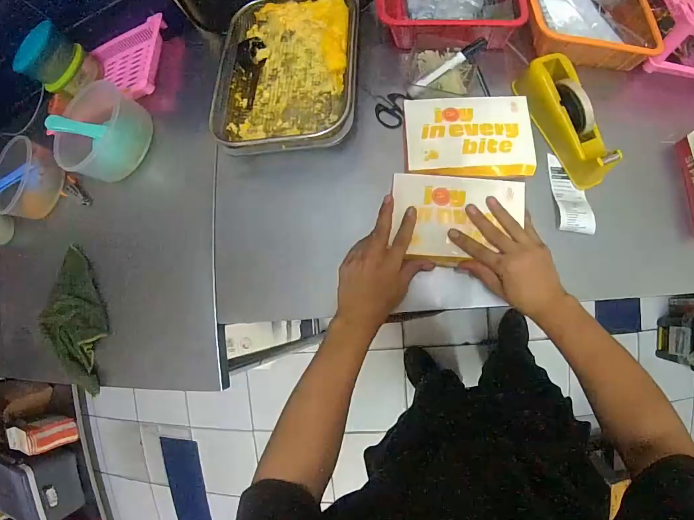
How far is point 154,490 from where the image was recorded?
1.516 meters

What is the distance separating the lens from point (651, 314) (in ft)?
3.996

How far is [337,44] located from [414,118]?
0.174 metres

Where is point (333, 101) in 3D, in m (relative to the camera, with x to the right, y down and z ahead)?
(-0.026, -0.243, 0.594)

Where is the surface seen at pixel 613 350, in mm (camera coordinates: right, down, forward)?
(290, 94, 370)

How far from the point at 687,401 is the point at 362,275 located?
1591 mm

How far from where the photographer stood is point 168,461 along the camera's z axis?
1500 millimetres

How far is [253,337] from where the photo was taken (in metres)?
1.079

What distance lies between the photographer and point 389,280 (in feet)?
1.625

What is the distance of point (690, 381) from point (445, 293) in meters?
1.231

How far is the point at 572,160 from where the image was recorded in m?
0.509

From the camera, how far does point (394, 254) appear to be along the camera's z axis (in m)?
0.500

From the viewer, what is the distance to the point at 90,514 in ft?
4.765

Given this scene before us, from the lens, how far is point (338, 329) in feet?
1.566

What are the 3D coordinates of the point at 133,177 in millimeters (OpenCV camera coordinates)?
(-396, -160, 673)

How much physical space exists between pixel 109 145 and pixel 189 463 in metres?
1.401
